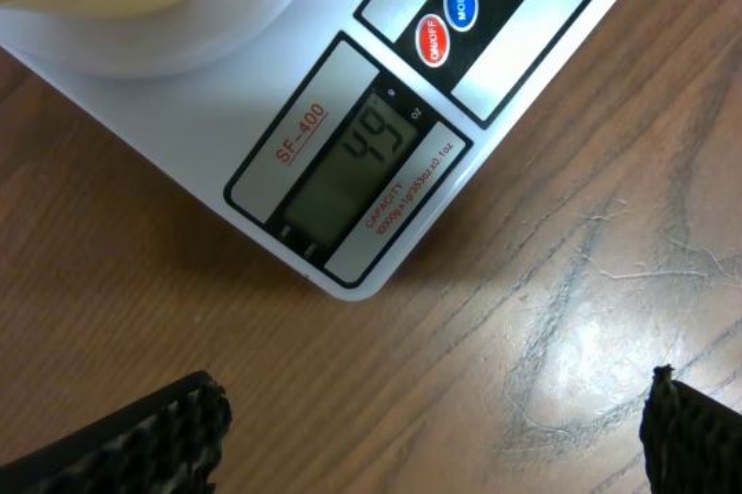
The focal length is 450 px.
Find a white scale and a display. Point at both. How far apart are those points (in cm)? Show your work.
White scale: pixel (328, 134), depth ~ 14.8 cm
Display: pixel (343, 185), depth ~ 15.3 cm
Offset in the image plane ~ 1.7 cm
Depth offset = 15.3 - 14.8 = 0.5 cm
Straight-line distance = sqrt(offset in the image plane**2 + depth offset**2) = sqrt(1.7**2 + 0.5**2) = 1.8 cm
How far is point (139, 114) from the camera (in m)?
0.145
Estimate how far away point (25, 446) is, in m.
0.189
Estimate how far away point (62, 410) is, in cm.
18.6
